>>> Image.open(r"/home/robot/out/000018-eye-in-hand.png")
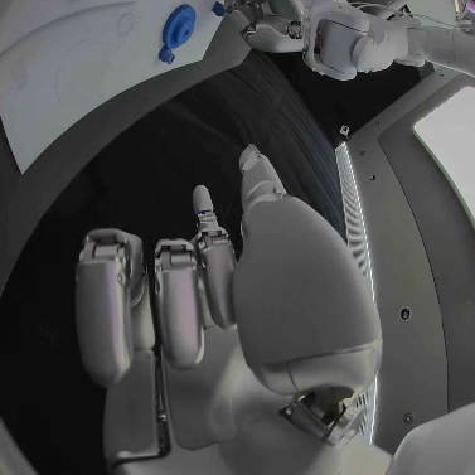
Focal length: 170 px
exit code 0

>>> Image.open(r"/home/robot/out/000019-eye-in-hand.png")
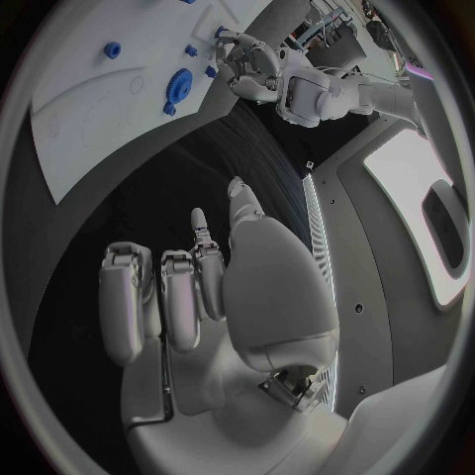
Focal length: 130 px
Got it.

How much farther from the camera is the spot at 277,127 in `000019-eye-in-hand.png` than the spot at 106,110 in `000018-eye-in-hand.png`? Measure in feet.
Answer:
7.0 ft
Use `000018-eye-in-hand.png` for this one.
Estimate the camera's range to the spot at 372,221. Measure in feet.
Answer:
Around 4.8 ft
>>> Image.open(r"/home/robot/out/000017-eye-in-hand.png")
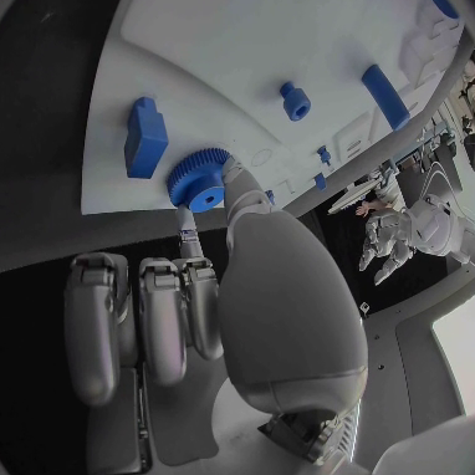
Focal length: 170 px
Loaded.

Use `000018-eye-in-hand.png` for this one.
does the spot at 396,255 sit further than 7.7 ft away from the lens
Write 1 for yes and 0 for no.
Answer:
0
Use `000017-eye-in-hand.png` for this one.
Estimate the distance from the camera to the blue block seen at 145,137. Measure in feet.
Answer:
Around 0.2 ft
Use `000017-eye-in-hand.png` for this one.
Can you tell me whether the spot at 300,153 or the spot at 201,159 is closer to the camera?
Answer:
The spot at 201,159
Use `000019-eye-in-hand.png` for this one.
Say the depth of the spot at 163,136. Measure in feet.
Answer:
Around 0.9 ft
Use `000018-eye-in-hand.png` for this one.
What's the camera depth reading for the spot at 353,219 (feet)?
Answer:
Around 5.6 ft
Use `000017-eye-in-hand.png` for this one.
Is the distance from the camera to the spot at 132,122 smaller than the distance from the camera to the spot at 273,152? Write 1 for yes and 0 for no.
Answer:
1
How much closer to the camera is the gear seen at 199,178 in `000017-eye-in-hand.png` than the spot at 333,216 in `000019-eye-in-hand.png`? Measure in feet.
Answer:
5.0 ft
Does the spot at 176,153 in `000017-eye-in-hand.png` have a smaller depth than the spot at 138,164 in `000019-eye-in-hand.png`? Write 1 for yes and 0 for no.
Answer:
1
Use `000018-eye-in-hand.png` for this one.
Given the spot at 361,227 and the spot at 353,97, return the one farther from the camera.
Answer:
The spot at 353,97
